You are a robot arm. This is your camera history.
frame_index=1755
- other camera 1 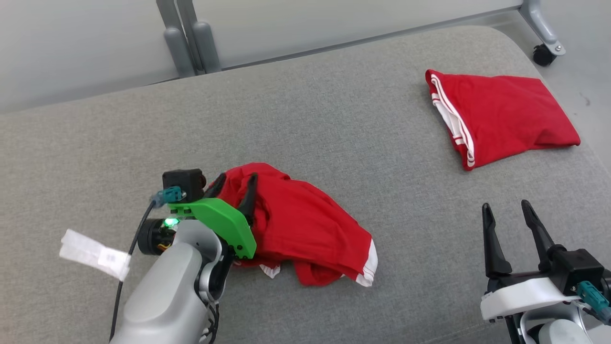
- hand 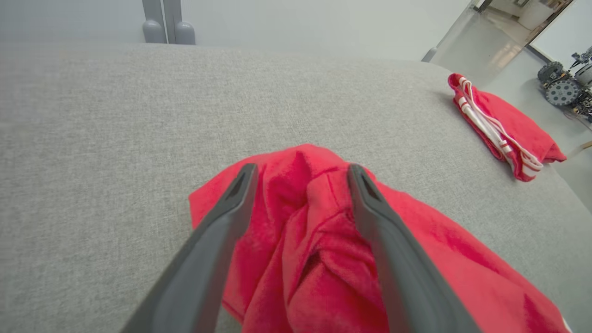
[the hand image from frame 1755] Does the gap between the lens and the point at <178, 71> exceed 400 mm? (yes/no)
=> no
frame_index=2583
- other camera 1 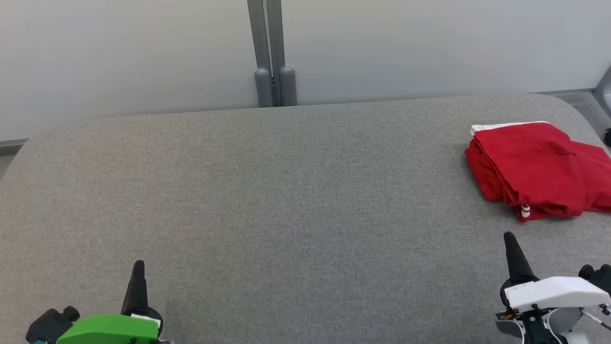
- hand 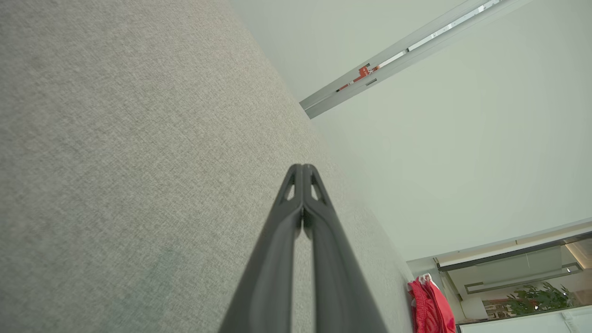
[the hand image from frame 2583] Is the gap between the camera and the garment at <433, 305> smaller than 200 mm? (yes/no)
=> no
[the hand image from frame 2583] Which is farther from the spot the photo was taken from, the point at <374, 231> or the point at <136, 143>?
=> the point at <374, 231>
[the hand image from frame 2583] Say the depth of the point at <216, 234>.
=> 173 mm
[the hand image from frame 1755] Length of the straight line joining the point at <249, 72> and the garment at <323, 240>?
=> 222 mm
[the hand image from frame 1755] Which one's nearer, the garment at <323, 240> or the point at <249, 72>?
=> the garment at <323, 240>
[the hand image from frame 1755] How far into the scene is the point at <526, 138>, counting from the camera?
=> 331 mm
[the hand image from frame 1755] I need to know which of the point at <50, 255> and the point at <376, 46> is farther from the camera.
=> the point at <376, 46>
